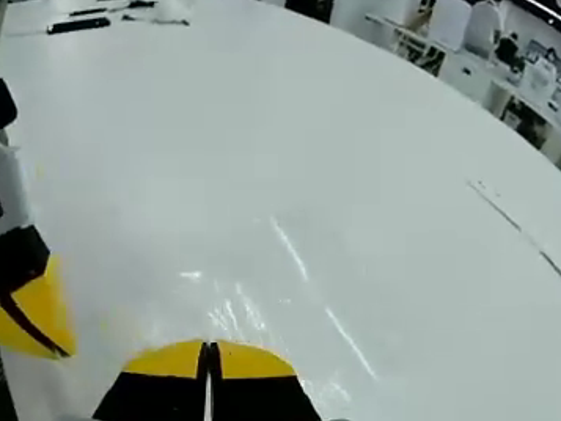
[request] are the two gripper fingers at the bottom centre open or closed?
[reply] closed, or very nearly
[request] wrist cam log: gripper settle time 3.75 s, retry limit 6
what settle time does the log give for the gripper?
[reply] The log gives a gripper settle time of 3.75 s.
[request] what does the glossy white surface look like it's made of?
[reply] smooth plastic or laminate
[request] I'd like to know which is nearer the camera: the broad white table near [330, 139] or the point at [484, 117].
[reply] the broad white table near [330, 139]
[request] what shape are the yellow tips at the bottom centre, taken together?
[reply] rounded dome, split down the middle
